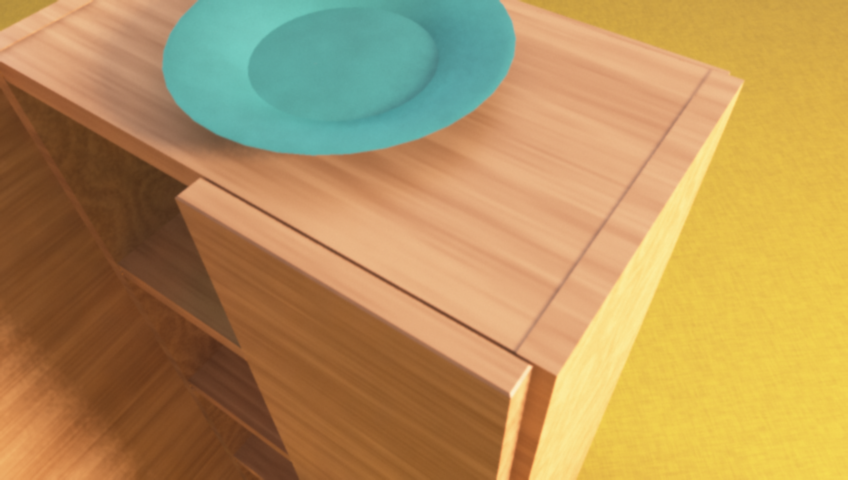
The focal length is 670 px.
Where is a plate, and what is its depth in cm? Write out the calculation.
Pixel: (335, 69)
Opposite edges: (164, 77), (504, 77)
Span in pixels = 504 - 164 = 340 px
True span ≈ 14.9 cm
Distance from the camera = focal length · true span / span in pixels = 670 · 14.9 / 340 = 29.4 cm
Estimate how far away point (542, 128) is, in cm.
29.2
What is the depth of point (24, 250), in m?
0.41
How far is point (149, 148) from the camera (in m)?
0.29
